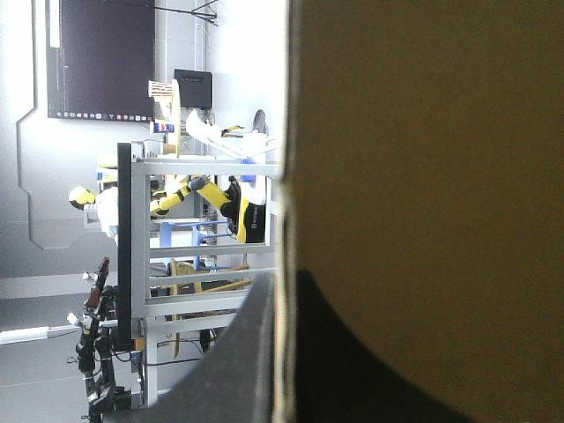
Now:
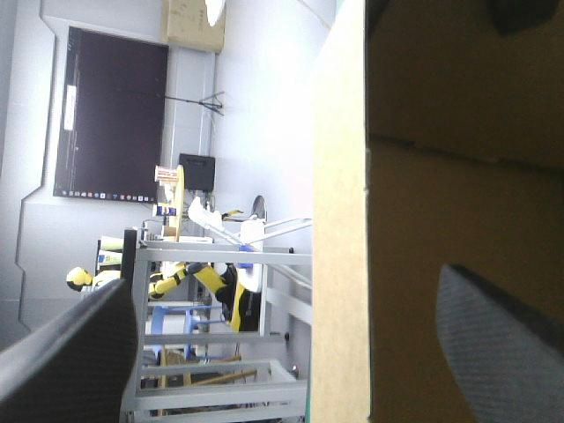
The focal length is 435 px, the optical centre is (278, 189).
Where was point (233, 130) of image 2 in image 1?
[229, 40]
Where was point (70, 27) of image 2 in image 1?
out of view
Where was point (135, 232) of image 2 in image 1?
[129, 145]
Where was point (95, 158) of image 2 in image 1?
[86, 76]
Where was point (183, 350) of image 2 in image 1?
[193, 261]
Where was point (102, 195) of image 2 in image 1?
[98, 115]
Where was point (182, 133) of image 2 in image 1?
[175, 47]
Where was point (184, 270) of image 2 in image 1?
[187, 187]
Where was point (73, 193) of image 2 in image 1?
[68, 114]
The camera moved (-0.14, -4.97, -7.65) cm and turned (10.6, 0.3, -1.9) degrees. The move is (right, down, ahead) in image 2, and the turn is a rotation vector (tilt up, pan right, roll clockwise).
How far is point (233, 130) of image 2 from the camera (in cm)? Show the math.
In image 1: (229, 40)
Lens distortion: small
Corrected for the turn = (229, 40) rotated by (-10.6, -0.3, 1.9) degrees = (232, 124)
Shift in y = 124 - 130 = -6 px, too small to triangulate
Estimated depth: about 458.3 cm
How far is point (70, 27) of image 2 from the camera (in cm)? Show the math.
In image 1: out of view, so can't triangulate
Estimated depth: about 496.2 cm
